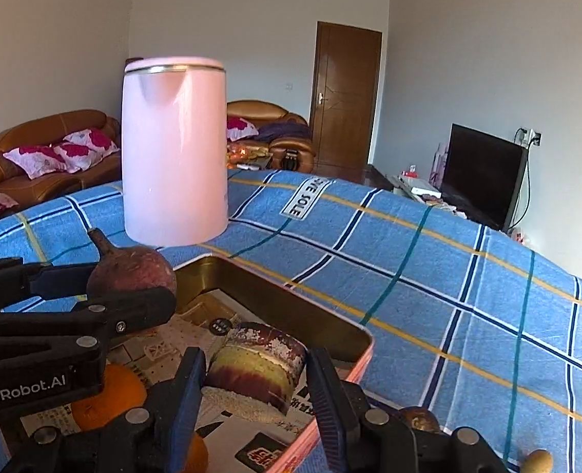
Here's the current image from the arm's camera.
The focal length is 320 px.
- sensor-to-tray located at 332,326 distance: 202 millimetres.
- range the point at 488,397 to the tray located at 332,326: 148 millimetres.
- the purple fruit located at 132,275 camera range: 140 millimetres.
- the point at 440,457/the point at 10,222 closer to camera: The point at 440,457.
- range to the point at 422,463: 59 millimetres.
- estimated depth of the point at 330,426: 76 millimetres.
